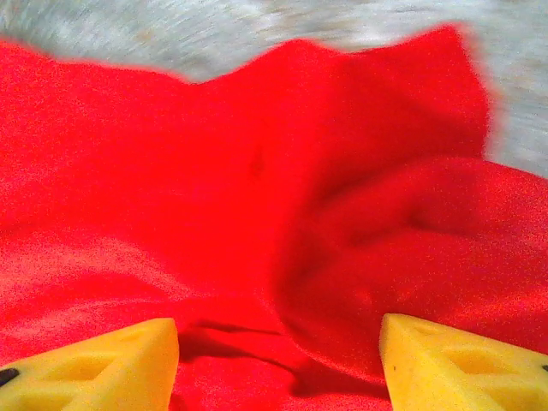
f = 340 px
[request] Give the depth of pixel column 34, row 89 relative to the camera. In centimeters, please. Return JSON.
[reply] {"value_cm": 17.1}
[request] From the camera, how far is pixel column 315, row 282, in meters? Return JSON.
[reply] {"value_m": 0.142}
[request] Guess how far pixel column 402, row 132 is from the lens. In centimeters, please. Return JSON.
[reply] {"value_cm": 13.3}
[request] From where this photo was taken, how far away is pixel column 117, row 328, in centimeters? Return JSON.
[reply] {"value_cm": 17.9}
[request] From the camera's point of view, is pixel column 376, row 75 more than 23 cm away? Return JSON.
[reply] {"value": false}
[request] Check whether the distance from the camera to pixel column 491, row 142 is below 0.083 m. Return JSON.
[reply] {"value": false}
